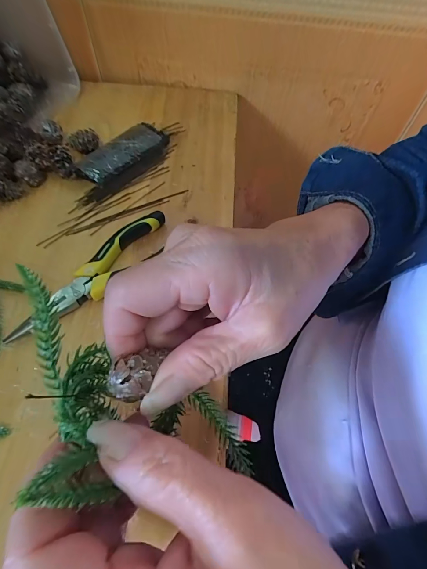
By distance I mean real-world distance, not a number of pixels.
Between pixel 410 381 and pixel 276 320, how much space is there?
122 millimetres

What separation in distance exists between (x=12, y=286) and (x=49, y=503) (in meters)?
0.207

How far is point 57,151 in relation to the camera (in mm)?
310

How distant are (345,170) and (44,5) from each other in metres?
0.371

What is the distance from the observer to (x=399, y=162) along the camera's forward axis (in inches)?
9.23

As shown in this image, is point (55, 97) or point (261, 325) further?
point (55, 97)

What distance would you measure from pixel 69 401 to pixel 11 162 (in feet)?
0.964

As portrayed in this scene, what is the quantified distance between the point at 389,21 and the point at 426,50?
2.40 inches

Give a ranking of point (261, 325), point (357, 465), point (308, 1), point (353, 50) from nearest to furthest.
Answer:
point (261, 325)
point (357, 465)
point (308, 1)
point (353, 50)

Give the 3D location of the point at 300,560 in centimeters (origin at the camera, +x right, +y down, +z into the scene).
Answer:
(2.7, 8.6, 9.3)

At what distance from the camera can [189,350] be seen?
12.8cm

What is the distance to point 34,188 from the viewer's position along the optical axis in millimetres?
310

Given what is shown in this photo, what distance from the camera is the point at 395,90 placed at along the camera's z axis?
399 mm

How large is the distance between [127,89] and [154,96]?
3.9 centimetres

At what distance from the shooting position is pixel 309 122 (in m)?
0.445

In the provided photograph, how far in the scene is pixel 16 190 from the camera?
296 millimetres

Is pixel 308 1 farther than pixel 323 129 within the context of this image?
No

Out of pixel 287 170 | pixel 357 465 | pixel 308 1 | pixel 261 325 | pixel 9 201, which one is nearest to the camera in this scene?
pixel 261 325

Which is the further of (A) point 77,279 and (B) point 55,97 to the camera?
(B) point 55,97

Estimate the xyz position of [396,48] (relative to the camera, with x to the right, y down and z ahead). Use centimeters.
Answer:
(22.2, -28.7, 36.0)

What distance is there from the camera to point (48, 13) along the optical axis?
33.2 cm

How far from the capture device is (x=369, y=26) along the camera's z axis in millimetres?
343

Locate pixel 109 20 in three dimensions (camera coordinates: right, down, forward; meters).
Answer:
(-0.129, -0.326, 0.367)
